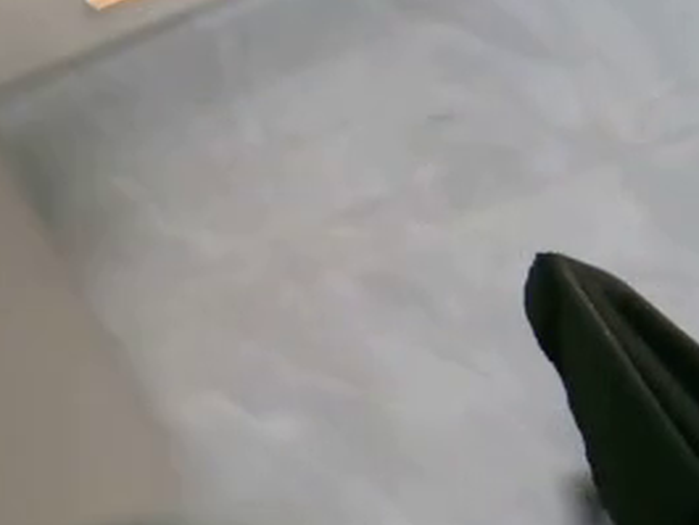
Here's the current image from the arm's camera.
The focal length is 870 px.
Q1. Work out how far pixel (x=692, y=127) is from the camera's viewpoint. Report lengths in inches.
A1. Roughly 31.4in.

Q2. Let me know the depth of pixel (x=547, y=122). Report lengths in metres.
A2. Around 0.807m.

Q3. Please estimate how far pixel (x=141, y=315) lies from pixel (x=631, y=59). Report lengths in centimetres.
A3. Estimated: 48.0cm.

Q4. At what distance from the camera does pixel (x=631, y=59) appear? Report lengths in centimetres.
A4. The depth is 82.1cm.

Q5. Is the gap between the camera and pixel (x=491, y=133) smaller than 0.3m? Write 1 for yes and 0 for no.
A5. 0

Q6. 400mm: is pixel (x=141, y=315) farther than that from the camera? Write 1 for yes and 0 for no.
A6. 1

